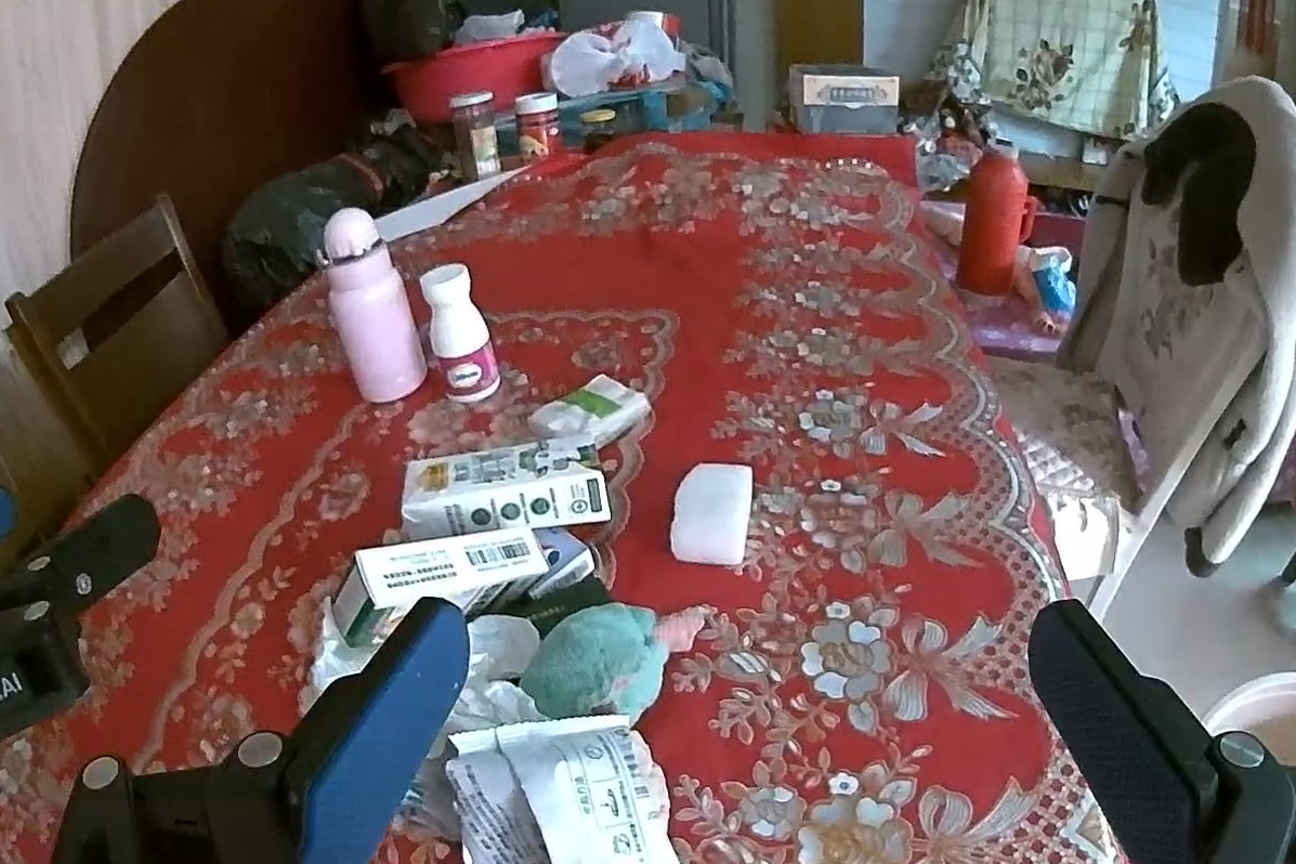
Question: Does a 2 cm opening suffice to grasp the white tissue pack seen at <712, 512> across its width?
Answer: no

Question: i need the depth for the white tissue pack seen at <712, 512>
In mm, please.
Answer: Looks like 374 mm.

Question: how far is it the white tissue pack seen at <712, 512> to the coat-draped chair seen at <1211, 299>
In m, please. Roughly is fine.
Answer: Somewhere around 0.69 m.

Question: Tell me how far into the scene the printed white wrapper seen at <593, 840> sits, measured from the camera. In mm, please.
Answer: Somewhere near 206 mm.

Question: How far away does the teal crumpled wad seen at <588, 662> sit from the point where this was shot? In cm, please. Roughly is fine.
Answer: 26 cm from the camera.

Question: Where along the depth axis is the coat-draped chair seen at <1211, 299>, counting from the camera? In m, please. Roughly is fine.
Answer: 0.66 m or so.

